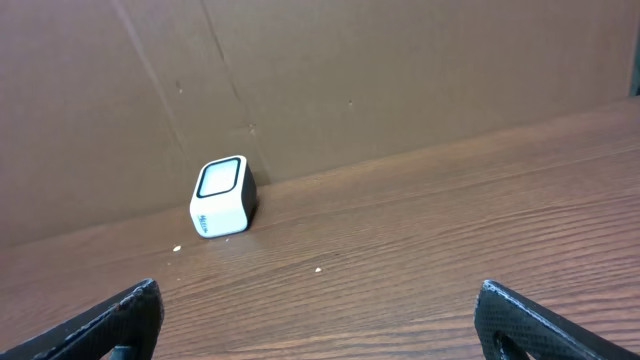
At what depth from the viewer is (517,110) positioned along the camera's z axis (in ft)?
1.905

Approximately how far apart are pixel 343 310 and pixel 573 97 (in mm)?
563

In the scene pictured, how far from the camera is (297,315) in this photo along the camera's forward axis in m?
0.335

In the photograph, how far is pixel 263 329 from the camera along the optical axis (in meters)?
0.332

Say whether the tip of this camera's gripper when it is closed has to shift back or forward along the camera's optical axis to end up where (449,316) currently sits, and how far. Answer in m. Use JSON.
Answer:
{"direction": "forward", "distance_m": 0.192}

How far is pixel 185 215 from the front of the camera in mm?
638

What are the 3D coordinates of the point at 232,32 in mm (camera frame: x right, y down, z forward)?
(-144, -248, 549)

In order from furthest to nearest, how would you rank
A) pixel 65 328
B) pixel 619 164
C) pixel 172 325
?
pixel 619 164
pixel 172 325
pixel 65 328

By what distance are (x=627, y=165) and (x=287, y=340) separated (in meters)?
0.462

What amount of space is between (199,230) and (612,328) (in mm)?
500

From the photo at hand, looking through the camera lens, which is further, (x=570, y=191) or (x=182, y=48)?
(x=182, y=48)

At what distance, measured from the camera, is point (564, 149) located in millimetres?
476

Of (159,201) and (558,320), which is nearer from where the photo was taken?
(558,320)

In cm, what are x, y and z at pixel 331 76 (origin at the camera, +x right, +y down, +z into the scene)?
(2.5, -18.0, 57.2)

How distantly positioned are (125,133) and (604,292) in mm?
746

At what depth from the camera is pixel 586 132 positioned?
499 mm

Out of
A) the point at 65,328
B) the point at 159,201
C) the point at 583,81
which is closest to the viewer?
the point at 65,328

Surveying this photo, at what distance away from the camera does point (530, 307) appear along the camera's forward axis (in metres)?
0.073

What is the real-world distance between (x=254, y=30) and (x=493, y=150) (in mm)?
446

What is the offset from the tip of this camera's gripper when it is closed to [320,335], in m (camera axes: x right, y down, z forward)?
(0.003, 0.114, 0.212)

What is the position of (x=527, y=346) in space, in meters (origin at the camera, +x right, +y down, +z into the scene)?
(0.047, 0.038, 0.072)

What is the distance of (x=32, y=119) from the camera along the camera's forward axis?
63.8cm

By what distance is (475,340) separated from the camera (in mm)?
261

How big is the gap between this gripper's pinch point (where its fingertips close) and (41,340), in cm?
6.2

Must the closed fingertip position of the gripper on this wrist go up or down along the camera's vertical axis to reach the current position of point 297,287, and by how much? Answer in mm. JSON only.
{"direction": "down", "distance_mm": 90}

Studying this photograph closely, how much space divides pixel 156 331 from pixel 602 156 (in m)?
0.557
